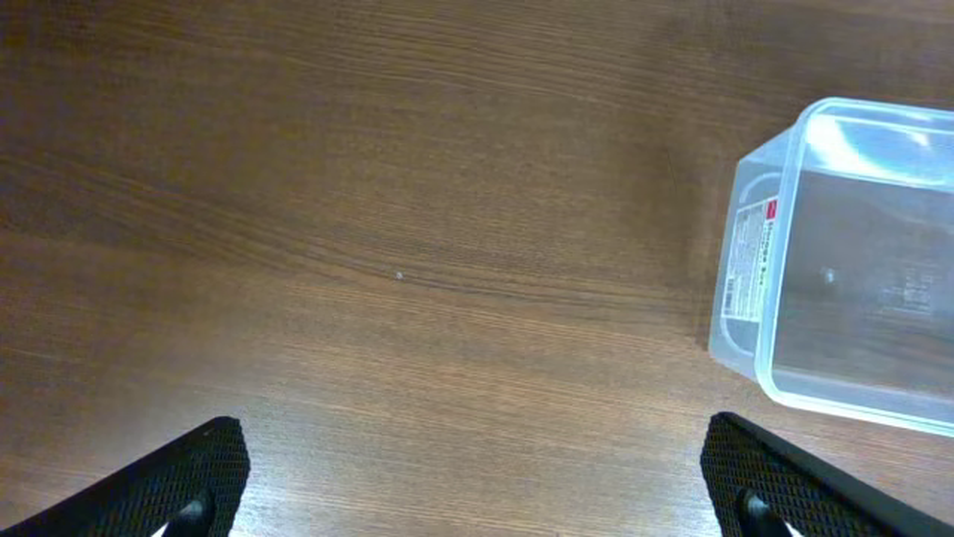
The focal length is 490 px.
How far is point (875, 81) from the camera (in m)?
0.384
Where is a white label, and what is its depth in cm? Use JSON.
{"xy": [747, 270], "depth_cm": 32.0}
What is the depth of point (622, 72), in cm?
39.2
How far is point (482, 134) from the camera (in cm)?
39.5
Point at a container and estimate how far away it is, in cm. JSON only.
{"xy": [832, 306], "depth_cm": 37.7}
